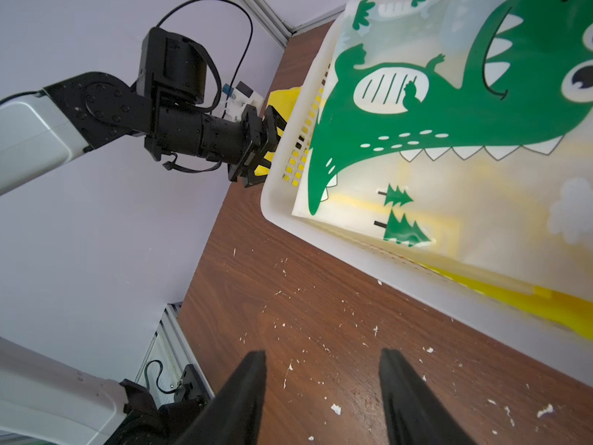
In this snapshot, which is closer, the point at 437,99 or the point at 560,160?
the point at 560,160

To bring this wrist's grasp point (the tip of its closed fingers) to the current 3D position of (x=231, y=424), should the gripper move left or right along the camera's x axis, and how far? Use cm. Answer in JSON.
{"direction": "left", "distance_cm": 2.5}

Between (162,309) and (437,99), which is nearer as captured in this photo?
(437,99)

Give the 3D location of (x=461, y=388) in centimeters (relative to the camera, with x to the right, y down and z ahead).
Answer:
(14.2, 13.3, 20.8)

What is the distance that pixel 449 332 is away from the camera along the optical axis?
0.22 metres

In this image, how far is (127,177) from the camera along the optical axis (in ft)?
1.85

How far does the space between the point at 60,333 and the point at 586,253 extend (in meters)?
0.84

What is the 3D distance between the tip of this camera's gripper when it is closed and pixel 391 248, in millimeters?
128

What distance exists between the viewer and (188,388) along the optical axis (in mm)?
468

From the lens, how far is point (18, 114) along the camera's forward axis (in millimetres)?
252

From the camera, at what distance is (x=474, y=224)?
0.493ft

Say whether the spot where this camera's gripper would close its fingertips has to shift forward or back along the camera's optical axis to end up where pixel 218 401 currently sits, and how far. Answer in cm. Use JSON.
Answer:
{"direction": "back", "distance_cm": 2.7}

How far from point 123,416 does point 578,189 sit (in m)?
0.50

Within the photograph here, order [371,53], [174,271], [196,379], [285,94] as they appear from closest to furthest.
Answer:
[371,53] → [196,379] → [285,94] → [174,271]

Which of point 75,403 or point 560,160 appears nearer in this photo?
point 560,160

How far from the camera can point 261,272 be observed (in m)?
0.43

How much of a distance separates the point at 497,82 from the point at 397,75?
0.243 ft

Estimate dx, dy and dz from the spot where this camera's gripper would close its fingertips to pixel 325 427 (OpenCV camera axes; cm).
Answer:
(2.4, 16.4, 18.5)

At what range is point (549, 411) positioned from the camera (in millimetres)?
170

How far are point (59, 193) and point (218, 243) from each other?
316mm

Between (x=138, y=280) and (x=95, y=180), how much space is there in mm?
237

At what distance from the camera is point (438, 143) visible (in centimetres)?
17.3

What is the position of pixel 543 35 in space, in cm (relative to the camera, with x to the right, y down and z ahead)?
(15.2, -10.7, 14.6)

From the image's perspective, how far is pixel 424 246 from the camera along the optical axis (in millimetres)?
173

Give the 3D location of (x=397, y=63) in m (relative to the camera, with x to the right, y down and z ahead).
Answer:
(0.086, -0.126, 0.209)

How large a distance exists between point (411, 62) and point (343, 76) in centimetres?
6.5

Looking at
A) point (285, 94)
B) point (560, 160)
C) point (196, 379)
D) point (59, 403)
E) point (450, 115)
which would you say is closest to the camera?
point (560, 160)
